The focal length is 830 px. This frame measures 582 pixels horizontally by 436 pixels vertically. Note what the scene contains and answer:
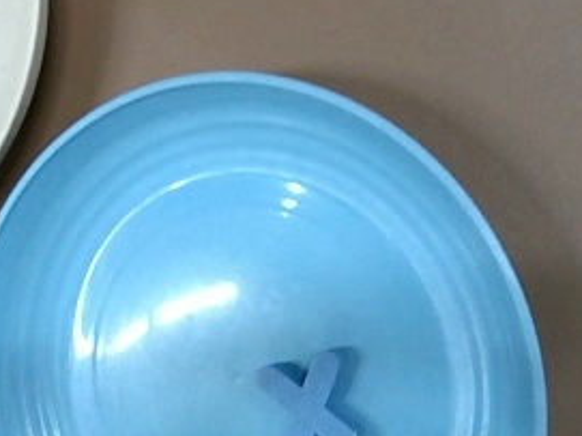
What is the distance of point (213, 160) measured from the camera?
10.96 inches

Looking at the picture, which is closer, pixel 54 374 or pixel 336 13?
pixel 336 13

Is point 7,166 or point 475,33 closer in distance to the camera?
point 475,33

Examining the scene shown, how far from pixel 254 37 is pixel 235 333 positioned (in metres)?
0.101

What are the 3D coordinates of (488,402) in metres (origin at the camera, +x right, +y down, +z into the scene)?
(0.057, 0.053, 0.244)

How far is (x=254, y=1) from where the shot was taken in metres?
0.283

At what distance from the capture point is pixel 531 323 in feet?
0.751

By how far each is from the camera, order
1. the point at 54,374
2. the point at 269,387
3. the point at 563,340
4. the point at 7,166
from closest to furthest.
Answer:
the point at 563,340 → the point at 269,387 → the point at 54,374 → the point at 7,166

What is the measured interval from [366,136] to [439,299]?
53 mm

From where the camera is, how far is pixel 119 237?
29.3 centimetres

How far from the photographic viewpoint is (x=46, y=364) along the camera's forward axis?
298 millimetres

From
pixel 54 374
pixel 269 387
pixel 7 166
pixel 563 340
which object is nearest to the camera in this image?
pixel 563 340

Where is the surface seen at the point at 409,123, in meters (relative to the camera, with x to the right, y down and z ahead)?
(0.037, -0.030, 0.265)

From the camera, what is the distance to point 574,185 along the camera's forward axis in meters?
0.249

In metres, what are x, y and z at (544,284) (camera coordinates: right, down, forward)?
(0.075, 0.020, 0.252)

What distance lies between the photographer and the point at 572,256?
0.249m

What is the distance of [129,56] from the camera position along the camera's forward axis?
11.81 inches

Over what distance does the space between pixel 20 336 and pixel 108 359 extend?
0.035 m

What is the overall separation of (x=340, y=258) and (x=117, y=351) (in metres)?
0.089

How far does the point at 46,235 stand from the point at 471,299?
149mm

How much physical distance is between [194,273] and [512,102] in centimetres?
11.7

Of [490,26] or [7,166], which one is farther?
[7,166]

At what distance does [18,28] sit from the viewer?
1.024 feet
